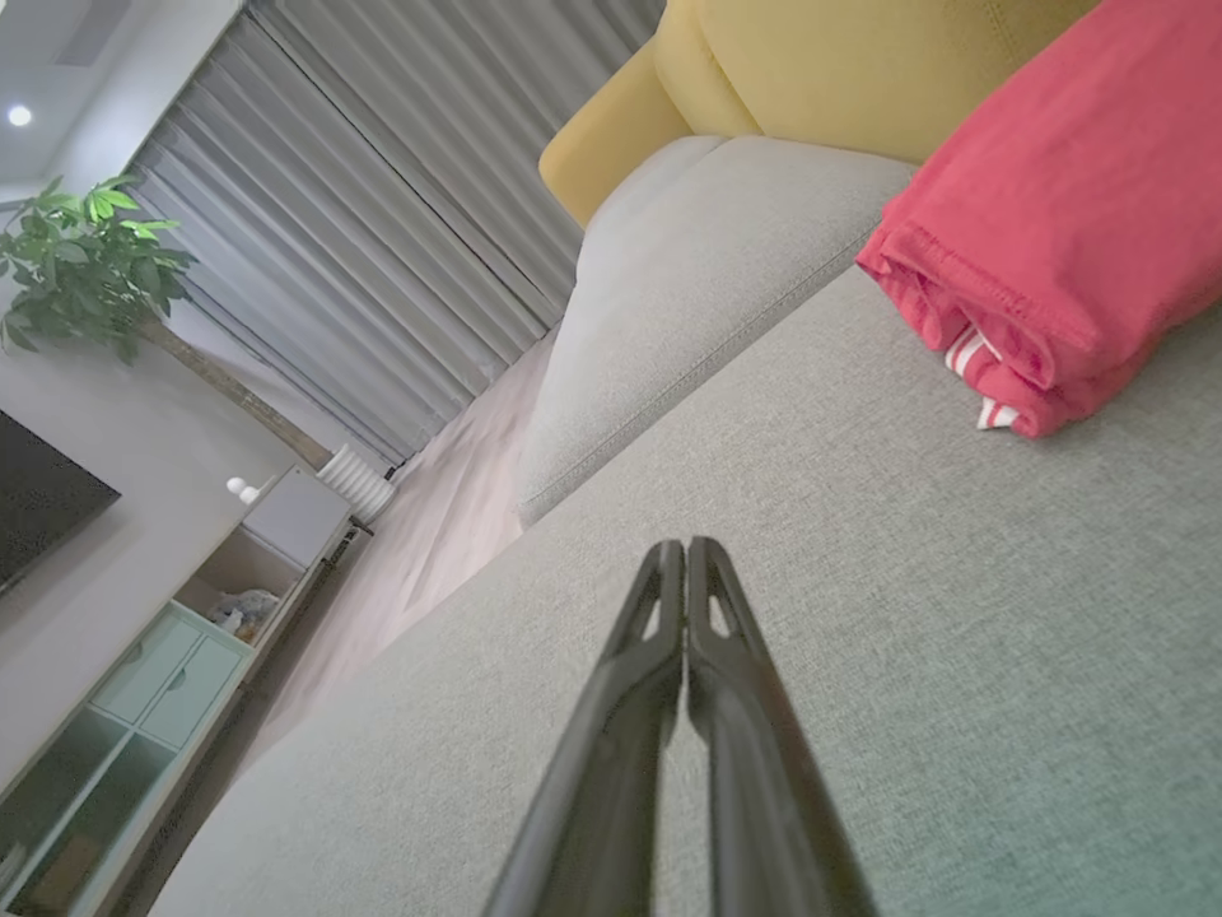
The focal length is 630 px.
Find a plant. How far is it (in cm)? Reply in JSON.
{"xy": [88, 261], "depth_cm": 251.3}
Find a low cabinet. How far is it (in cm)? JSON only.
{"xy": [144, 675], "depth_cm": 186.2}
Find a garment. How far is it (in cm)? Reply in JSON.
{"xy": [1137, 191], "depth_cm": 17.5}
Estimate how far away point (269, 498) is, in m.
2.64
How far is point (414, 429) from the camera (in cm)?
393.3
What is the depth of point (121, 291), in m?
2.69
